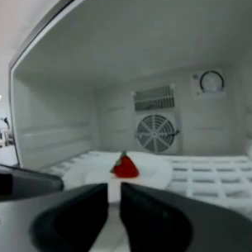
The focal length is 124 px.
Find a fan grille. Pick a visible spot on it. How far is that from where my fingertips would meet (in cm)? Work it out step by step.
Where the fingertips would meet: pixel (104, 181), depth: about 10.7 cm
Fan grille: pixel (156, 133), depth: about 24.8 cm
Forward = object depth - fingertip depth = 24.8 - 10.7 = 14.1 cm
Right of the fingertips: about 9.9 cm
Down from the fingertips: about -3.1 cm
Straight-line distance = sqrt(forward^2 + right^2 + down^2) = sqrt(14.1^2 + 9.9^2 + (-3.1)^2) = 17.5 cm
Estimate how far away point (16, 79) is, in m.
0.188
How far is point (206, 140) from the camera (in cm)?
20.5
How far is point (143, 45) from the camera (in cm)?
15.1
